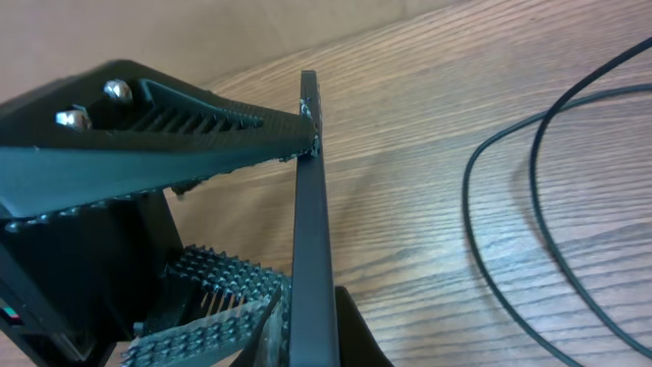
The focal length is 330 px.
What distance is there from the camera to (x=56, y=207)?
3.02 inches

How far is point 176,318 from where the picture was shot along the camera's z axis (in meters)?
0.137

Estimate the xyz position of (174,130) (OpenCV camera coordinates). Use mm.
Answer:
(-44, -15, 98)

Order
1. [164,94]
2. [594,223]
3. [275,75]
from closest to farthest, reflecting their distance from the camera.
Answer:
[164,94], [594,223], [275,75]

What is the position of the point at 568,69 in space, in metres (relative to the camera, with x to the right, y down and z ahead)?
(0.214, -0.098, 0.285)

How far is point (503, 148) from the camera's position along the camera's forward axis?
0.921ft

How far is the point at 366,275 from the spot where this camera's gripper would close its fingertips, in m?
0.196

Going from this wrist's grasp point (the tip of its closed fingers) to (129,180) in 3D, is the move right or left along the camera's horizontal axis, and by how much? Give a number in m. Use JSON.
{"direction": "left", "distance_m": 0.047}

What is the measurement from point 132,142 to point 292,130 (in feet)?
0.135

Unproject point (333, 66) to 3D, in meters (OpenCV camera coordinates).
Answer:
(0.012, -0.133, 0.383)

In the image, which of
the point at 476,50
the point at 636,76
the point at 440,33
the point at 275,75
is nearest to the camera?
the point at 636,76

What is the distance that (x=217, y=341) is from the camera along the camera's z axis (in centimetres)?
12.7

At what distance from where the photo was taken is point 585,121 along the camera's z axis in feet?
0.871

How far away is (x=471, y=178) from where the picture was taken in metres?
0.281

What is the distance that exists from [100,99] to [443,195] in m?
0.256

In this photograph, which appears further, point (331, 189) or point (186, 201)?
point (186, 201)

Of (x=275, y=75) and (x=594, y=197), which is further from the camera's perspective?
(x=275, y=75)

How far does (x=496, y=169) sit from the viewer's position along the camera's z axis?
0.907ft

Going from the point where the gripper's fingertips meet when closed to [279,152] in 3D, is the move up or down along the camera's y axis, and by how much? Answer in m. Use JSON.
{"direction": "up", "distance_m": 0.043}

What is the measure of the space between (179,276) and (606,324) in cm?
26.4

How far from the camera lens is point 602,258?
22.9 cm

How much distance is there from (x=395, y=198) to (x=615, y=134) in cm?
17.6

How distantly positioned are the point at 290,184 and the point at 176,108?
9.45 inches

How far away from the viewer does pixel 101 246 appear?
11.8 cm

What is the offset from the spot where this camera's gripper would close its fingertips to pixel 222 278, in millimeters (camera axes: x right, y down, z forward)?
(-47, 10, 59)

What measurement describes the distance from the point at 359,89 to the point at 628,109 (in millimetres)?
228

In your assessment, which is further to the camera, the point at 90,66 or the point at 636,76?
the point at 90,66
